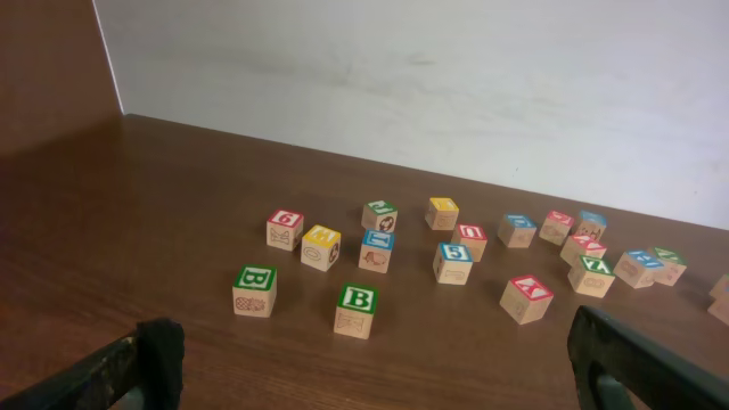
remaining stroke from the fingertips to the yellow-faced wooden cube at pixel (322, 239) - 0.24 m
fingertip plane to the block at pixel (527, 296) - 0.19 m
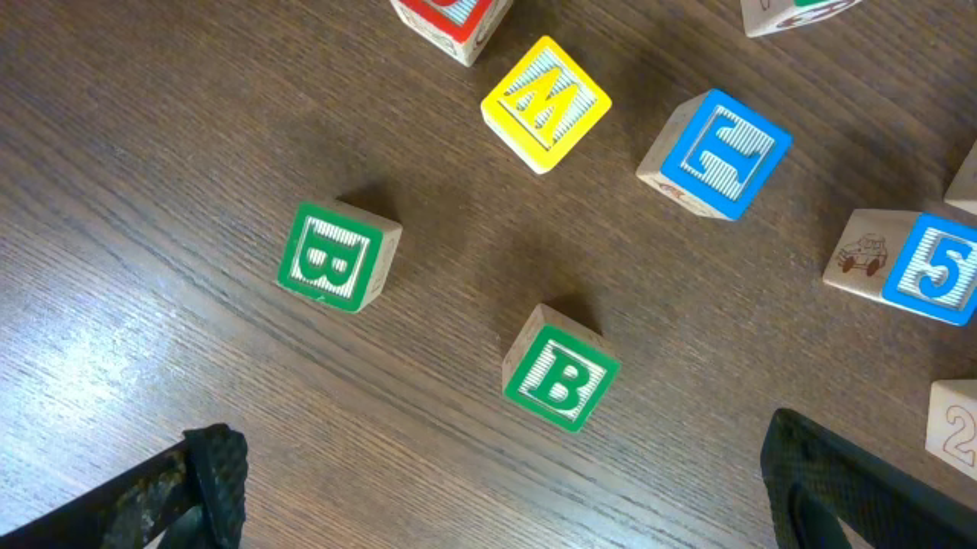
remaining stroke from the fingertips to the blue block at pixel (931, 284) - 0.07 m
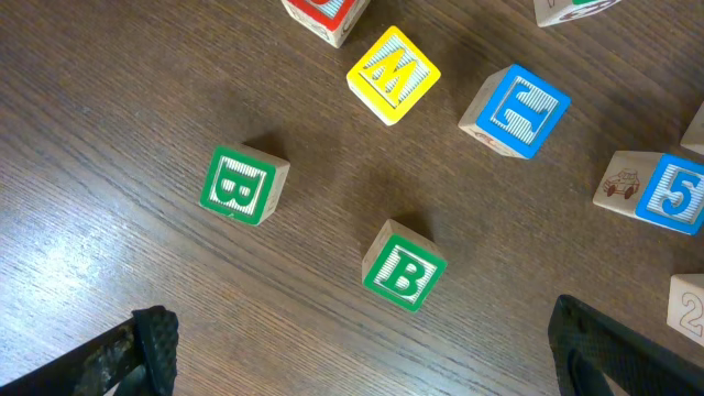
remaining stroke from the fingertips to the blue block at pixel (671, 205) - 0.07 m
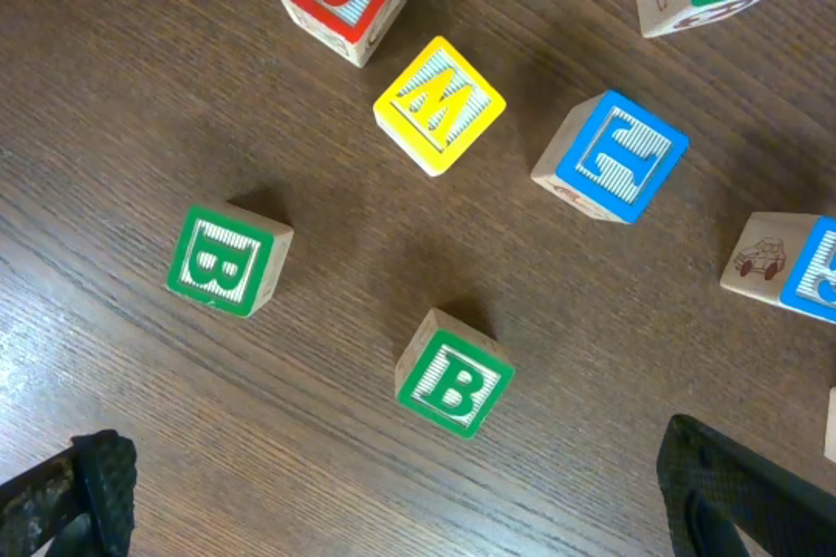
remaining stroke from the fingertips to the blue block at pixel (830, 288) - 0.07 m
